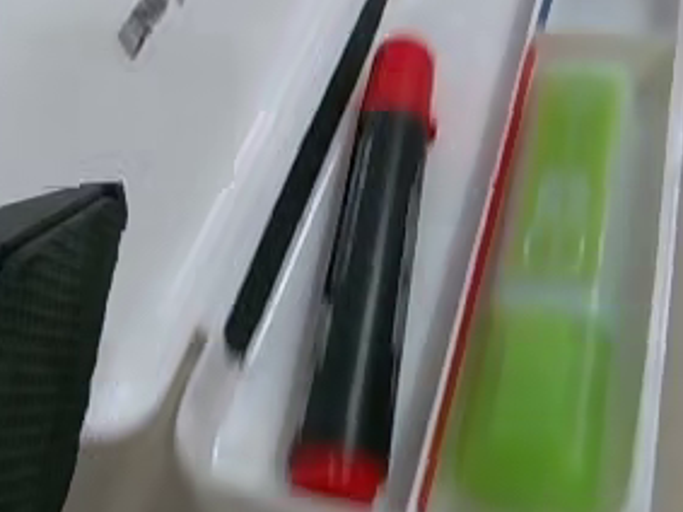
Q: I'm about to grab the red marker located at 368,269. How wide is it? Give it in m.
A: Around 0.018 metres
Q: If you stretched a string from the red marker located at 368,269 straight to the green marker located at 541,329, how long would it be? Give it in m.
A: Around 0.038 metres
